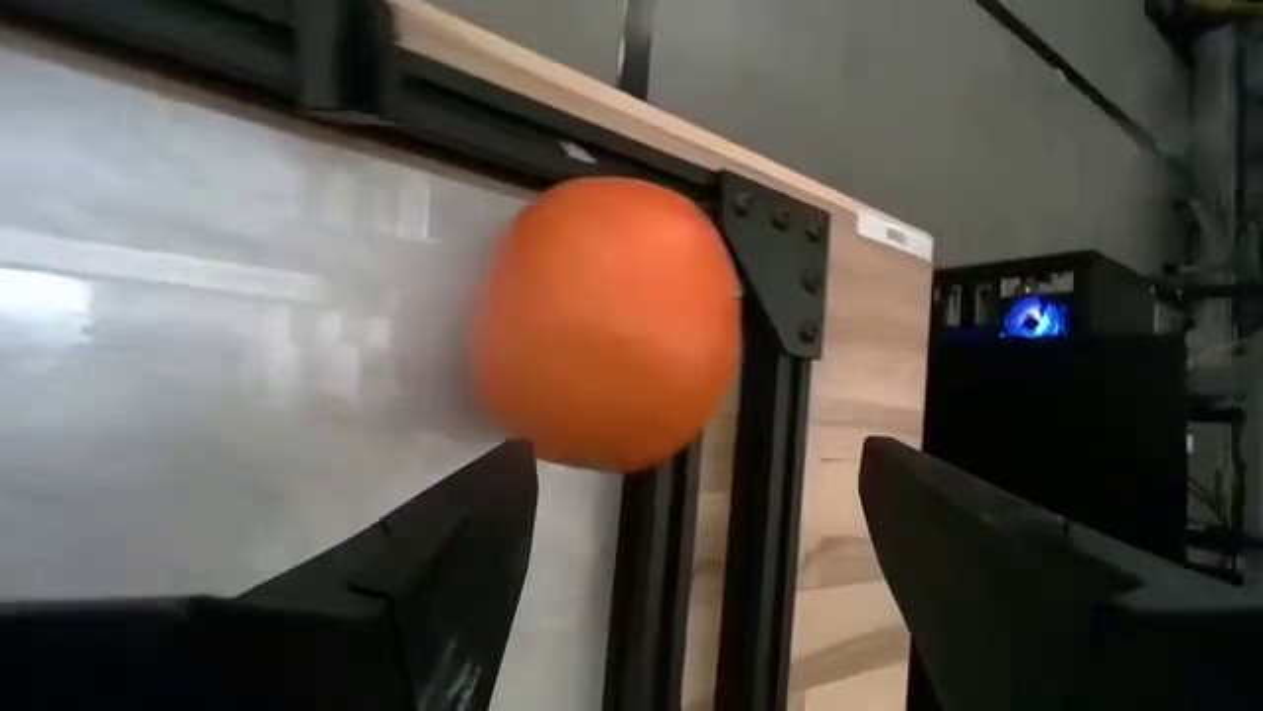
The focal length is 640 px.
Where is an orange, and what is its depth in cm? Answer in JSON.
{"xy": [606, 322], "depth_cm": 14.6}
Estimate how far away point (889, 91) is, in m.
1.803
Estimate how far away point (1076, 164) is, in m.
2.572
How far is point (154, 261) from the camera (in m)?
0.145
